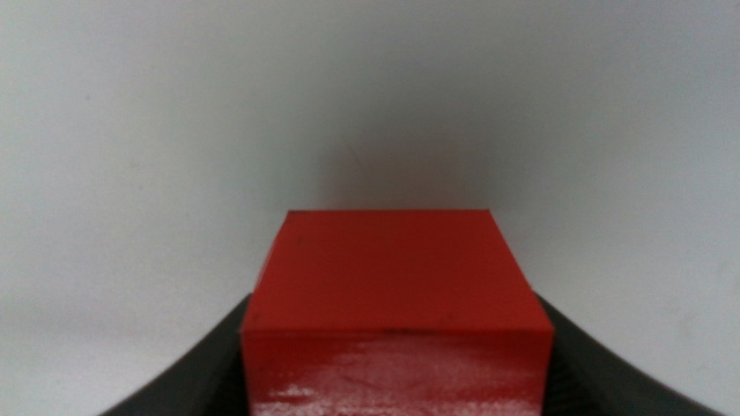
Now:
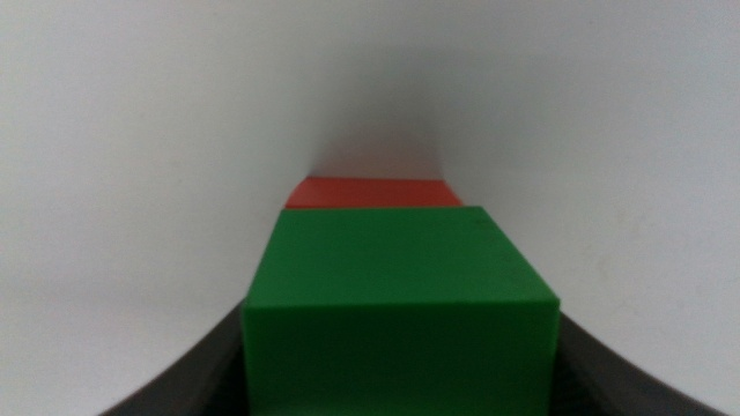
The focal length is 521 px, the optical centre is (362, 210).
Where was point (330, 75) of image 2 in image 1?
[356, 34]
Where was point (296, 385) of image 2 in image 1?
moved
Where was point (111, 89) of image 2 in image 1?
[42, 38]
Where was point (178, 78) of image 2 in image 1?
[137, 25]
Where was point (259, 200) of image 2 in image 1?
[250, 202]
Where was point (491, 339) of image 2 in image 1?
moved
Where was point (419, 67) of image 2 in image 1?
[485, 30]
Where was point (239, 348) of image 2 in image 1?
on the gripper
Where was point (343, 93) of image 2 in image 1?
[374, 61]
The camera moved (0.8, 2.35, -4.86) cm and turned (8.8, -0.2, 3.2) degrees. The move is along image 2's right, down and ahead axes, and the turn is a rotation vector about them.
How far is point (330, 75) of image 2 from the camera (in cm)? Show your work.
Same point in image 1: (356, 34)
Lens distortion: small
Without the rotation = (356, 34) rotated by (-8.8, 0.2, -3.2) degrees = (351, 120)
Parallax in y = 120 - 75 = 45 px
Pixels from centre = 120 - 210 = -90 px
Depth = (focal length * move down - pixels from centre * move ahead) / parallax = (521 * 2.35 - (-90) * (-4.86)) / 45 = (1224.35 - 437.4) / 45 = 786.95 / 45 = 17.5 cm
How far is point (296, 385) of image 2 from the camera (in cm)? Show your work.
Same point in image 1: it moved, so can't triangulate
Depth ~ 10.1 cm
